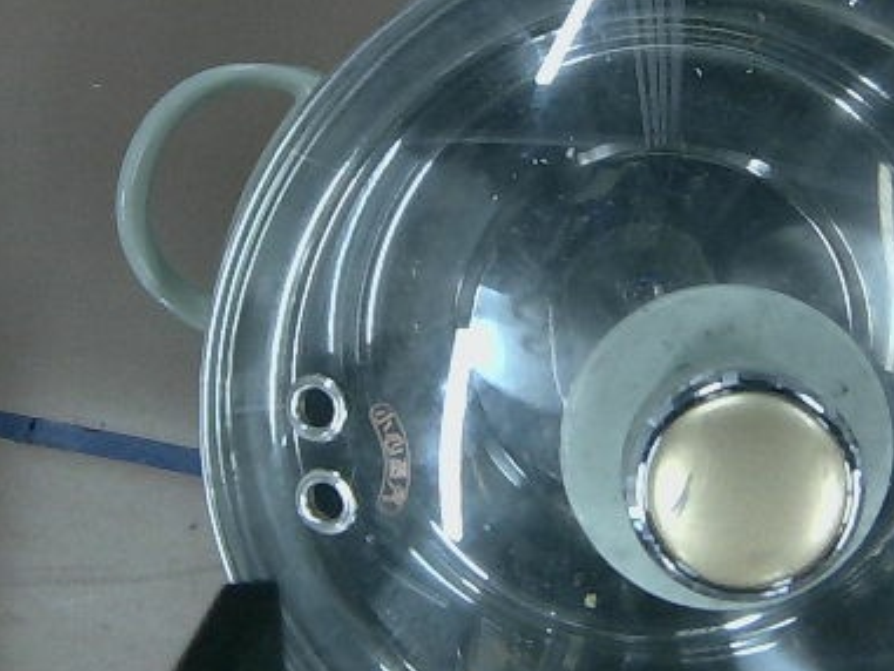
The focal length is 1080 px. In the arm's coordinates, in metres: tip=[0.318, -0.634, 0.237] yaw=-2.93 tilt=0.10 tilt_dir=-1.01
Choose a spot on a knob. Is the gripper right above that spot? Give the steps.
Knob: at (747, 479)
Going straight down, the gripper lands at: (597, 494)
Gap right in the image ~ 0.027 m
Gap up in the image ~ 0.007 m
Image right, in the arm's axes = (cos(yaw), sin(yaw)) = (cos(-2.93), sin(-2.93)) = (-0.978, -0.210)
Image up, in the arm's axes = (-sin(yaw), cos(yaw)) = (0.210, -0.978)
Move = gap right * image right + gap up * image up = 0.027 * (-0.978, -0.210) + 0.007 * (0.210, -0.978) = (-0.025, -0.013) m
New position = tip + move = (0.318, -0.634) + (-0.025, -0.013) = (0.293, -0.647) m
Length of the move = sqrt((-0.025)**2 + (-0.013)**2) = 0.028 m
Lined up (within 0.02 m)? 0.028 >= 0.02, so no
